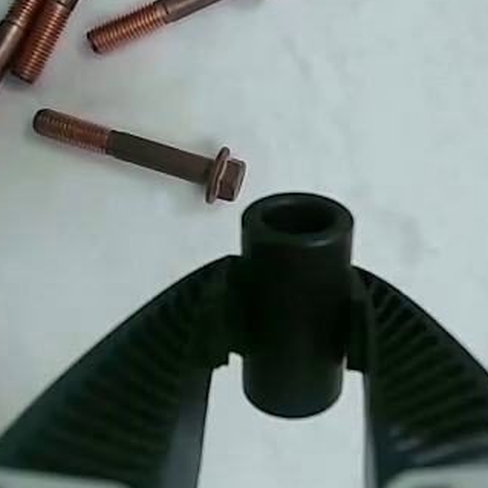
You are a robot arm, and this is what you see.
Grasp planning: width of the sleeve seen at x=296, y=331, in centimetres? Approximately 2.1 cm.
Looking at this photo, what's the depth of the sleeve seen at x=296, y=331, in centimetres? Depth: 12.9 cm.
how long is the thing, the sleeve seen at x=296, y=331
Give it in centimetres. I'd say 4.5 cm.
